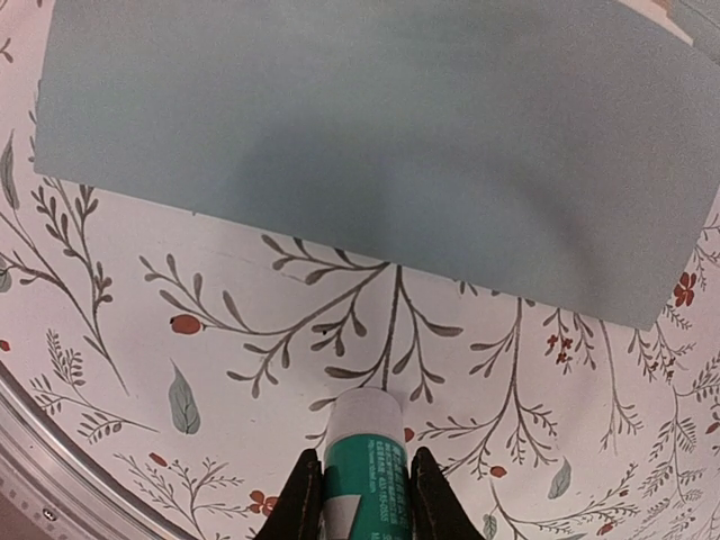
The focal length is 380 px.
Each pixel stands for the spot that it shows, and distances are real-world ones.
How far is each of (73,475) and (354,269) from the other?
7.14 inches

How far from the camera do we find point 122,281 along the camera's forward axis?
0.106 metres

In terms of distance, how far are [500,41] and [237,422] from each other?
136 mm

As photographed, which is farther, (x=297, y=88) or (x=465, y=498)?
(x=465, y=498)

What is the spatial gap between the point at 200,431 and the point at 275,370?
4.3cm

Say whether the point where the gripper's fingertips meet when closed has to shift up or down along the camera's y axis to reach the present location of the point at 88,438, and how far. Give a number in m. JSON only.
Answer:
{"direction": "down", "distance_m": 0.023}

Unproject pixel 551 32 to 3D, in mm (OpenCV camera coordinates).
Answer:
(43, -53, 68)

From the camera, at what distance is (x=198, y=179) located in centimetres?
9.5

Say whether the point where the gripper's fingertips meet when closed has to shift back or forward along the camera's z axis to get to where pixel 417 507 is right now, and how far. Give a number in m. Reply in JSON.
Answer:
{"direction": "back", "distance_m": 0.025}

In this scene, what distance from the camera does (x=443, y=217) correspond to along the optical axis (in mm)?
96

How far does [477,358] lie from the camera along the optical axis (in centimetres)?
11.3

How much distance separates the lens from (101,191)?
0.098 m

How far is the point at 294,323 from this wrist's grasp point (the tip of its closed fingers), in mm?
45

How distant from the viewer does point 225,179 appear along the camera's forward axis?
0.309ft

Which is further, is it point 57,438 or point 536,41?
point 57,438

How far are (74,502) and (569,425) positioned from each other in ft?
0.821

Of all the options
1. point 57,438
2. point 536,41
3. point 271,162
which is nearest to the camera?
point 536,41

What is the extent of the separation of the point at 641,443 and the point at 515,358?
0.094 meters

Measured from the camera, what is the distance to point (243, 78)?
3.21 inches

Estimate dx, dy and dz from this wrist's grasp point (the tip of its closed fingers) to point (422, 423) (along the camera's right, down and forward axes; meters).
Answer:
(0.019, 0.000, 0.027)

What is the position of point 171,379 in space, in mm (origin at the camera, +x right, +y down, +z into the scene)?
(-65, 38, 117)

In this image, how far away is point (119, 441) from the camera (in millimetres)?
127

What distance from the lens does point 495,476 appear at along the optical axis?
129 mm

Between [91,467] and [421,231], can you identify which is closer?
[421,231]

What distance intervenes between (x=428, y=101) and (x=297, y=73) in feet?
0.100

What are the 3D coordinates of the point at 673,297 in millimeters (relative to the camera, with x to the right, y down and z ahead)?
(114, 11, 108)

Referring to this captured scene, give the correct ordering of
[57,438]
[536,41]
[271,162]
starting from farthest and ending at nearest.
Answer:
[57,438]
[271,162]
[536,41]
